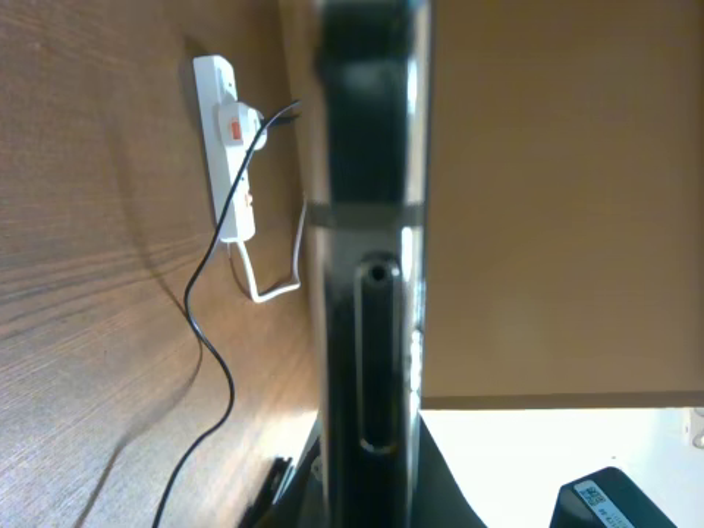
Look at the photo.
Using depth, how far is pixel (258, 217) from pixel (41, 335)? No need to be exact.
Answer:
The Euclidean distance from pixel (258, 217) to pixel (41, 335) measures 407 millimeters.
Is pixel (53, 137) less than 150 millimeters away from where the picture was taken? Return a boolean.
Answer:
false
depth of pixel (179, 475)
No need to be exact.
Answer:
Pixel (179, 475) has a depth from the camera of 431 millimeters.
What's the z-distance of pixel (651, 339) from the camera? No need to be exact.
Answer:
From where the picture was taken, pixel (651, 339) is about 865 millimeters away.
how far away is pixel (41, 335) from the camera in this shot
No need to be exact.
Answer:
Pixel (41, 335) appears at a camera distance of 300 millimeters.
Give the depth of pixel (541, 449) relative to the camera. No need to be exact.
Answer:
From where the picture was taken, pixel (541, 449) is about 2578 millimeters away.
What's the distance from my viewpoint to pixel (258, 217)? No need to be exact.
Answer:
The estimated depth of pixel (258, 217) from the camera is 687 millimeters.
